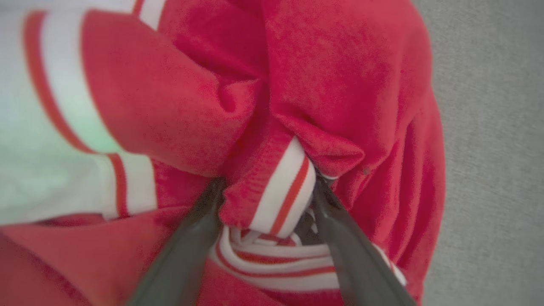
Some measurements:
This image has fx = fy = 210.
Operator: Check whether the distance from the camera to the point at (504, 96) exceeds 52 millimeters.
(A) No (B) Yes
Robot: (B) Yes
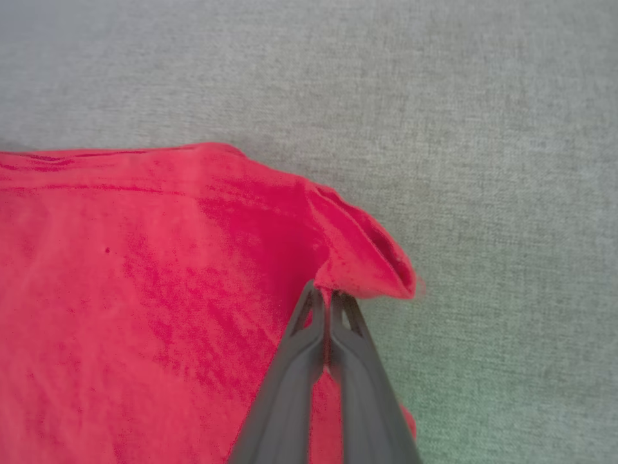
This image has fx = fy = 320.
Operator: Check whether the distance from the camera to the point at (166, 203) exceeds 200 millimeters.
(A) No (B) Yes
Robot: (A) No
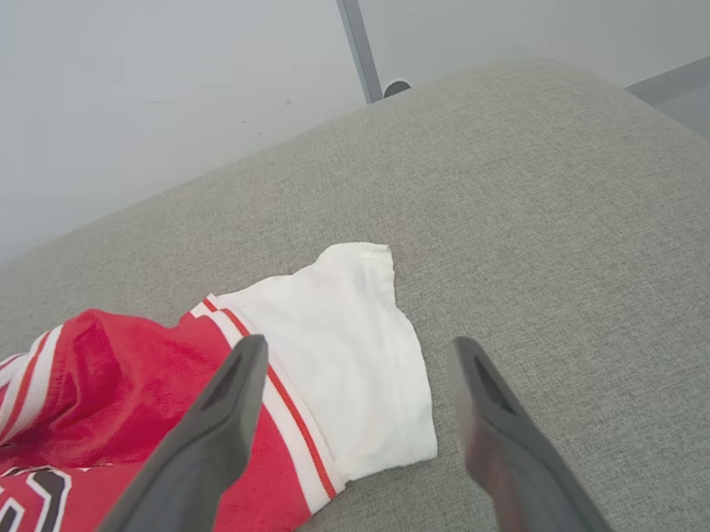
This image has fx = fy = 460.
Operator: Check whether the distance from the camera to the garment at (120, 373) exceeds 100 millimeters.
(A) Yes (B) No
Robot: (A) Yes
